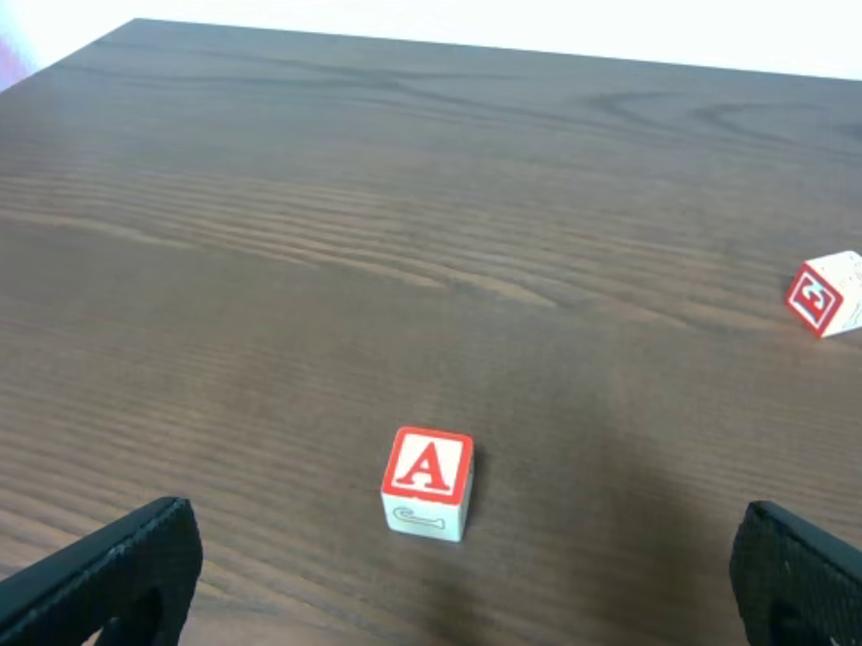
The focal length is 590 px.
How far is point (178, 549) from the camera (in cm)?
9.0
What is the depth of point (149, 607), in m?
0.083
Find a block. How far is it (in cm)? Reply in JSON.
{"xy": [426, 490], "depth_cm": 21.3}
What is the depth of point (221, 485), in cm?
24.8
